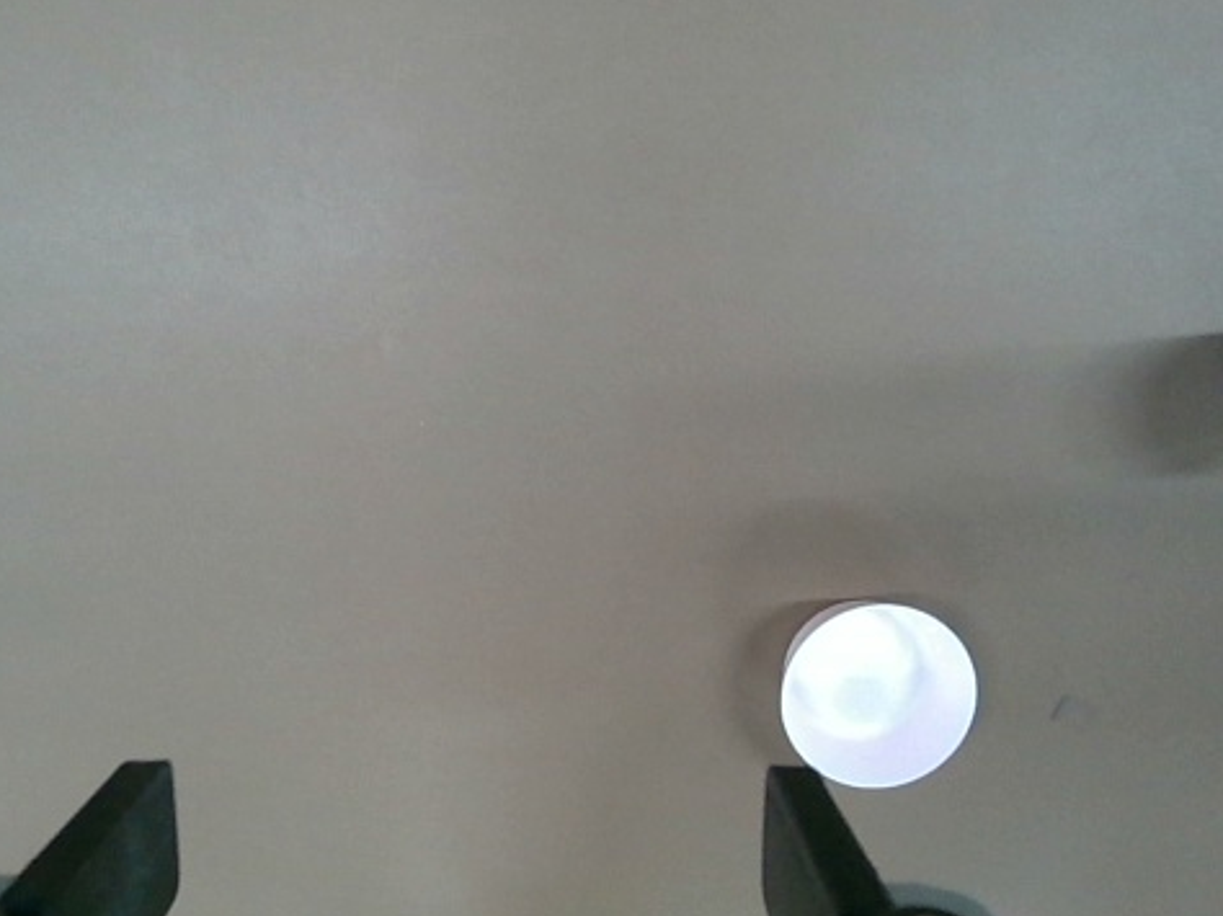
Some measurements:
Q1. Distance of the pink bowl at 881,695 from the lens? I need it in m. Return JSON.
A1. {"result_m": 0.644}

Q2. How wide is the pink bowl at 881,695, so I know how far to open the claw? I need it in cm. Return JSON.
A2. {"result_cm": 12.3}

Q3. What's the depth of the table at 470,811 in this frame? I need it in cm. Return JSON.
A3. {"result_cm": 67.7}

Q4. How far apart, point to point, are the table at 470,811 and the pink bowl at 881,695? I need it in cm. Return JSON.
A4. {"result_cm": 28.3}

